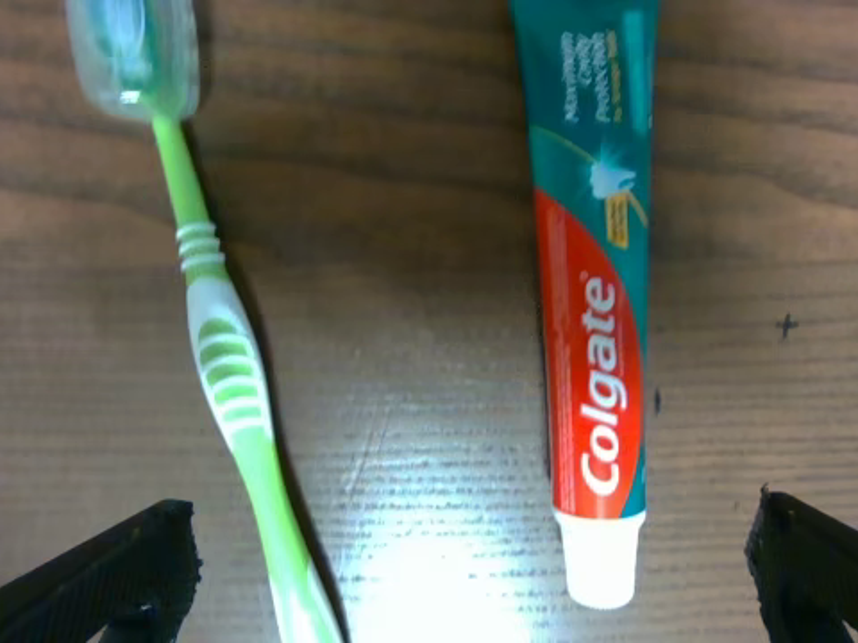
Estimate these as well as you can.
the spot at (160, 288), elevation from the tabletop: 0 in.
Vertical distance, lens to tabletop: 5 in.
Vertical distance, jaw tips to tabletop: 2 in.
